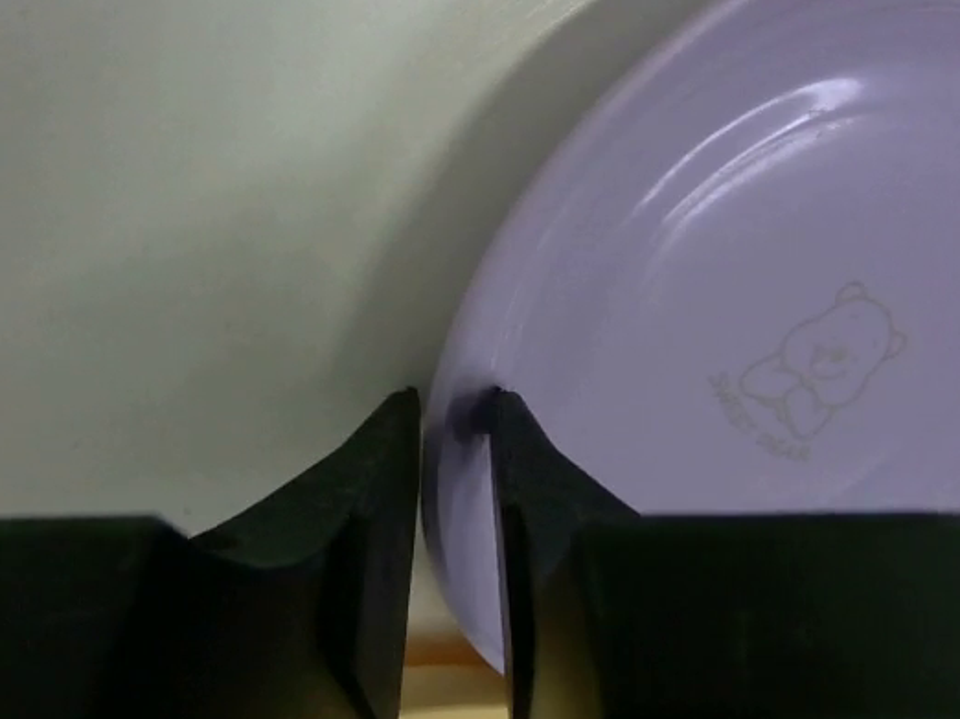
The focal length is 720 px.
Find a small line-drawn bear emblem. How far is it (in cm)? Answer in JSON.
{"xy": [822, 355], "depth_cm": 16.4}
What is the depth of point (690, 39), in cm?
12.1
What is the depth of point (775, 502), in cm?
18.4
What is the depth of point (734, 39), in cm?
12.3
